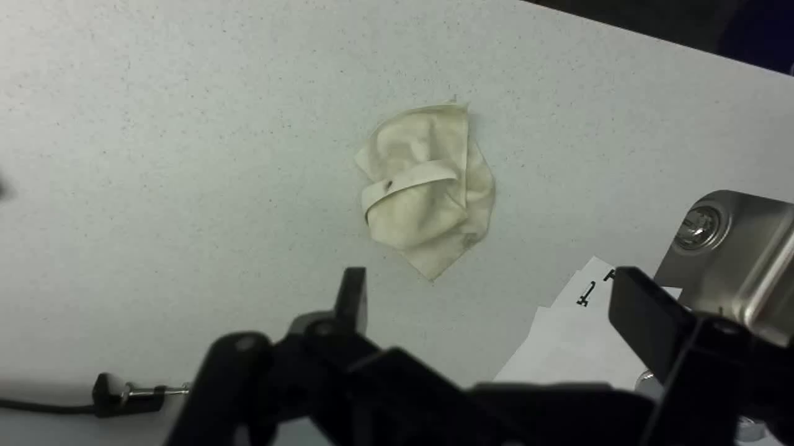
Give me the width of the cloth, please.
0.159 m
What's the z-distance of the cloth from the camera?
0.513 m
